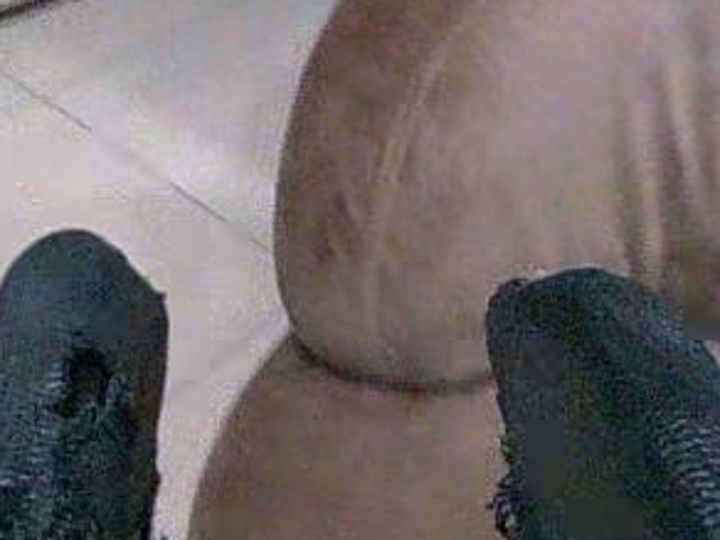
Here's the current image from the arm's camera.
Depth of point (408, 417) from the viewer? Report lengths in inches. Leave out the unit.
25.1
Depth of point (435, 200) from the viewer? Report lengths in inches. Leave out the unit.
22.3
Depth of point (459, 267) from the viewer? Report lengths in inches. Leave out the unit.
23.4
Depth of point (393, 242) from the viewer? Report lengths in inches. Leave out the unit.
22.5
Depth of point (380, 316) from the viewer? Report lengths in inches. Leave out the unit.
23.7
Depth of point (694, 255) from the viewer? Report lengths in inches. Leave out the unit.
26.5
